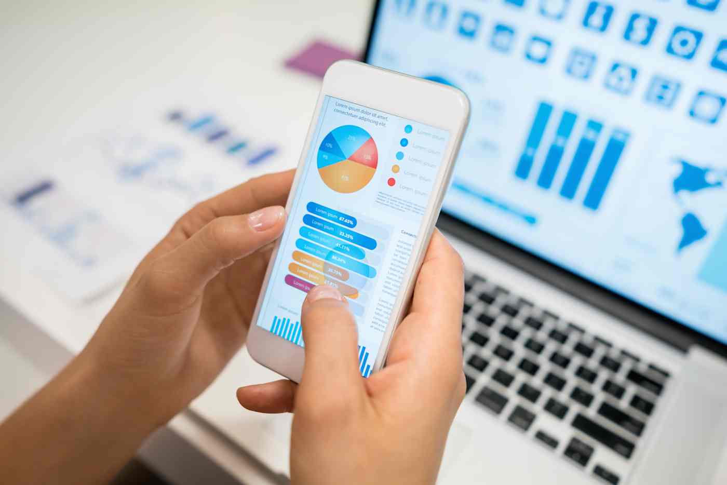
longest extent of the smartphone near <361, 209>	6 inches.
the smartphone near <361, 209> camera depth	14 inches.
depth at the purple sticky note near <318, 57>	26 inches.
measured depth of the keyboard key near <603, 435>	15 inches.
